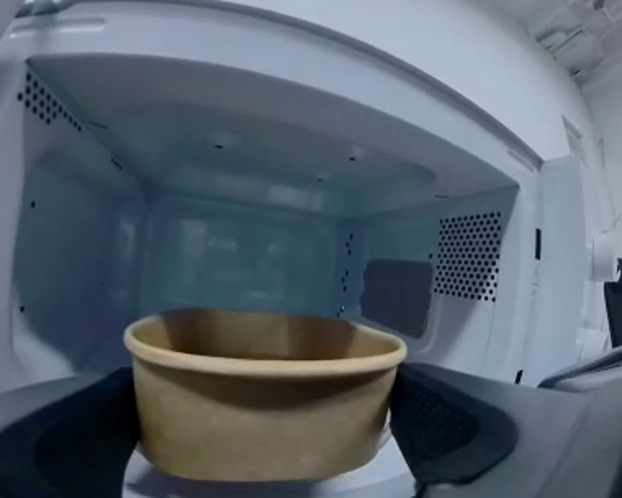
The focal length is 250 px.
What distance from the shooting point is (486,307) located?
0.171 meters

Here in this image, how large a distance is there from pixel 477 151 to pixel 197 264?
0.337m

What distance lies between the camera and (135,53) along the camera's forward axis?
0.208 feet

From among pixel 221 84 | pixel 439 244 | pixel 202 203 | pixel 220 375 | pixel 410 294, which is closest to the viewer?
pixel 220 375

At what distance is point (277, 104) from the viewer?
0.344 feet

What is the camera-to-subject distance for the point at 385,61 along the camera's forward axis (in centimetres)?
10.1

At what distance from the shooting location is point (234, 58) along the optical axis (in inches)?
3.04

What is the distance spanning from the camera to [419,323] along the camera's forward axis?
239mm

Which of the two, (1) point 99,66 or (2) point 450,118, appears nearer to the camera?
(1) point 99,66

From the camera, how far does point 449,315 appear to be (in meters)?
0.206

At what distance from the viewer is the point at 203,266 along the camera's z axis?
33.4 centimetres

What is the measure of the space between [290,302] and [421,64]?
34.6 cm

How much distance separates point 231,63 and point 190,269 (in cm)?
30.5

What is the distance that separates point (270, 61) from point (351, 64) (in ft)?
0.118

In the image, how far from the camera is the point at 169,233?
1.017 feet

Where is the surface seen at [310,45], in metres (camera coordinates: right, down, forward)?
(0.003, -0.085, 0.087)

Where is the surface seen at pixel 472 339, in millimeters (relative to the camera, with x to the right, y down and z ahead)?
(129, 70, 178)

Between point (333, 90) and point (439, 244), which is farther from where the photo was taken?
point (439, 244)

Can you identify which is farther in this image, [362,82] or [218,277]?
[218,277]

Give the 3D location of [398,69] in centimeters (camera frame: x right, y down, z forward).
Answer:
(4.5, -8.5, 10.4)

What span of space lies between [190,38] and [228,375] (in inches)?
4.50

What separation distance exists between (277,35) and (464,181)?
0.155 metres

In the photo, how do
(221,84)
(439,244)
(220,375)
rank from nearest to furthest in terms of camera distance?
(220,375) → (221,84) → (439,244)
